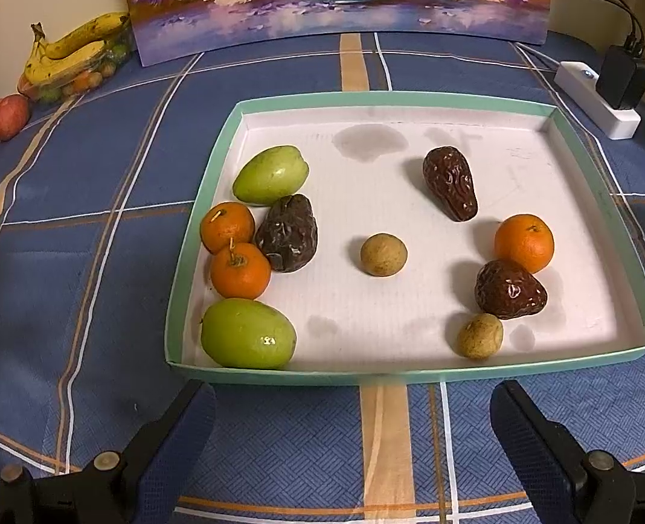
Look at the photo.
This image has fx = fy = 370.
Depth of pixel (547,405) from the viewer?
Estimated at 6.7 in.
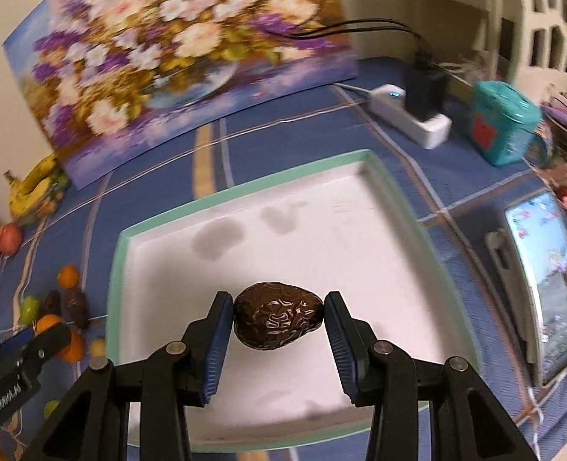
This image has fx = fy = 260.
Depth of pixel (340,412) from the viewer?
Estimated at 6.1 in.
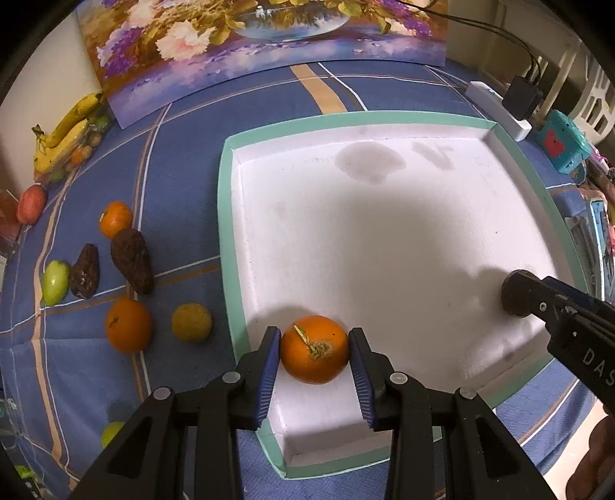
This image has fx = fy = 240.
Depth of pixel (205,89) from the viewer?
Estimated at 9.8 in.
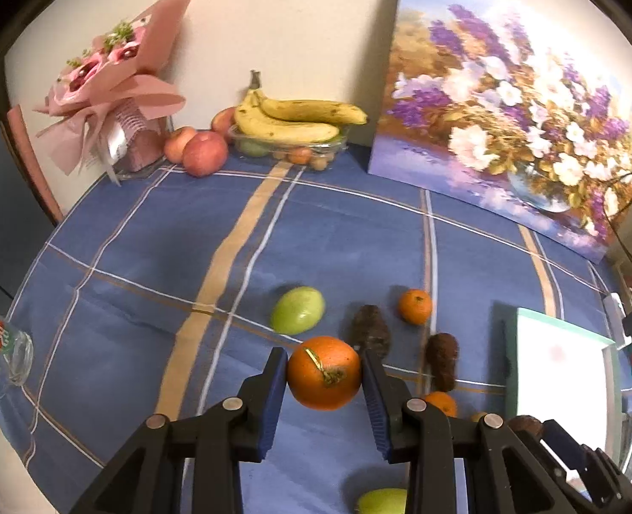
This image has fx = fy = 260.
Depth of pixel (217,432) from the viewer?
Estimated at 2.2 in.
